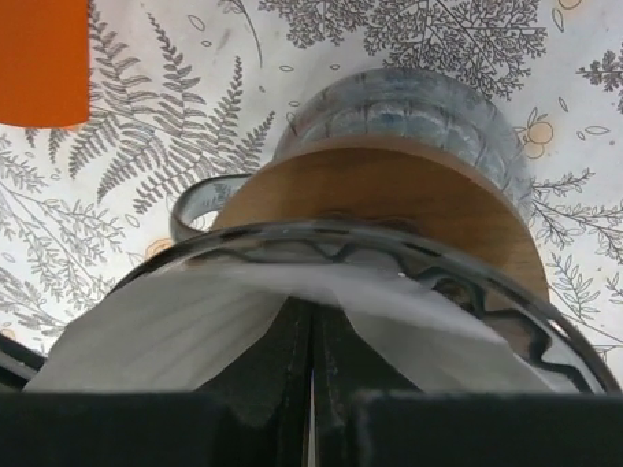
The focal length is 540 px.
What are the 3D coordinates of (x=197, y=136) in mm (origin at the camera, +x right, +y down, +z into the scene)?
(-54, -46, 256)

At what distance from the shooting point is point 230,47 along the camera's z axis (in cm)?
23.5

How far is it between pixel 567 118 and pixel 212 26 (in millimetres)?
155

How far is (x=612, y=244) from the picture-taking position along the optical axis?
0.239 m

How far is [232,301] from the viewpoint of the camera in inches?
4.80

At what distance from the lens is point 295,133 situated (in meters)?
0.228

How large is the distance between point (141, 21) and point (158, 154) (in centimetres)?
6.2

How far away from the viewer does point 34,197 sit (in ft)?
0.955

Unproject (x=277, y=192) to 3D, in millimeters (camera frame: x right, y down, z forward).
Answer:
(-10, -11, 150)

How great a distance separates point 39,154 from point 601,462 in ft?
0.983

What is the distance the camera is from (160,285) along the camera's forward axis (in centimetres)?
12.2

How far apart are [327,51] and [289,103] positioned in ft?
0.093

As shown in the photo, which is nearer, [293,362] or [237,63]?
[293,362]

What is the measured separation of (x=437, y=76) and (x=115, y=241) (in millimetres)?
188

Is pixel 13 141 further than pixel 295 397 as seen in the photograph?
Yes

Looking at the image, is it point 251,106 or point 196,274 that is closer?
point 196,274

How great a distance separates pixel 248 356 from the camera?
9.4 centimetres

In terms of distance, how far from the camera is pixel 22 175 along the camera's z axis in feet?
0.941

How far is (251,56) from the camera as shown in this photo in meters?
0.235

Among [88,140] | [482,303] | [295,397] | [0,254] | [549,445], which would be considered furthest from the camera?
[0,254]

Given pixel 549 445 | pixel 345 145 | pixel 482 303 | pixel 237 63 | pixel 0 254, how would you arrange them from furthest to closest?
1. pixel 0 254
2. pixel 237 63
3. pixel 345 145
4. pixel 482 303
5. pixel 549 445

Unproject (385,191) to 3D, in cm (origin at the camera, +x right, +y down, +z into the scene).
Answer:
(2.0, -1.1, 14.5)

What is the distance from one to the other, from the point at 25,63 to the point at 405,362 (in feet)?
0.644
